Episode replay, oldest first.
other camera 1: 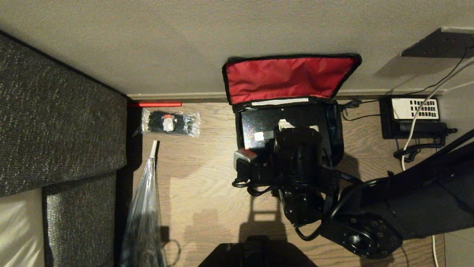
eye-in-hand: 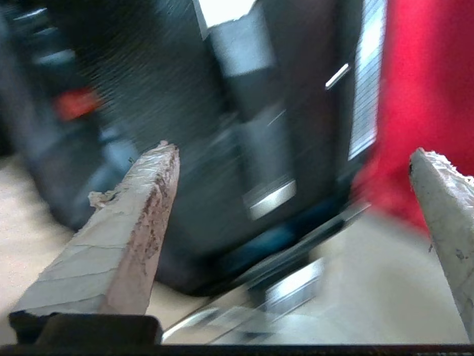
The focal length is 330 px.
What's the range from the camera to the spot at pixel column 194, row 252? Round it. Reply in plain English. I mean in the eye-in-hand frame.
0.27 metres.
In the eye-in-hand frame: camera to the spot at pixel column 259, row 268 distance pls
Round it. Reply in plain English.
0.30 metres from the camera.
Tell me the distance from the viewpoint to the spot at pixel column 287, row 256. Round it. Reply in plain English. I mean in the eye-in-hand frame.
Depth: 0.31 metres.
